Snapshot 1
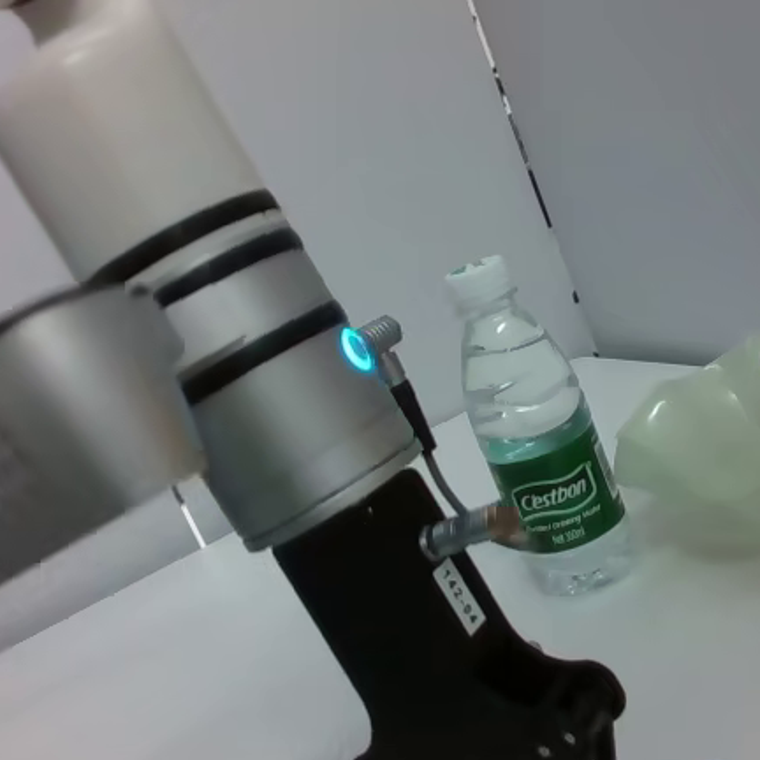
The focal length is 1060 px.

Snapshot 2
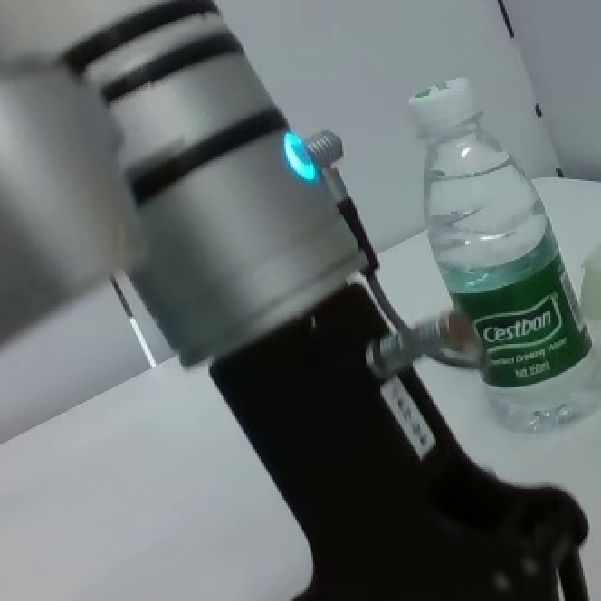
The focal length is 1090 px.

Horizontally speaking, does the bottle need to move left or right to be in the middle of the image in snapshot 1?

left

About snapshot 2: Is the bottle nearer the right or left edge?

right

